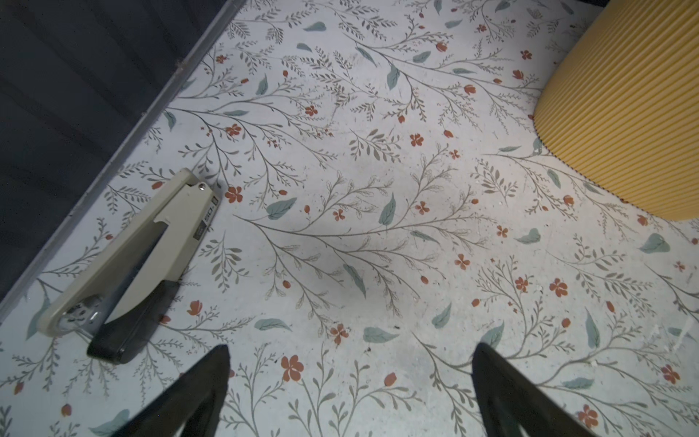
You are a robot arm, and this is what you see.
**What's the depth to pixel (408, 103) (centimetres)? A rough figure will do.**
The depth is 30 centimetres.

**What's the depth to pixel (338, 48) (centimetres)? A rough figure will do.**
The depth is 33 centimetres.

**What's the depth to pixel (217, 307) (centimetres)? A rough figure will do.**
The depth is 22 centimetres.

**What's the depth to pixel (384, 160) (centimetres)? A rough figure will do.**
The depth is 27 centimetres.

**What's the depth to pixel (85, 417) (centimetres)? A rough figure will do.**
The depth is 19 centimetres.

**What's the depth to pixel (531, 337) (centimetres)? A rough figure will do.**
The depth is 22 centimetres.

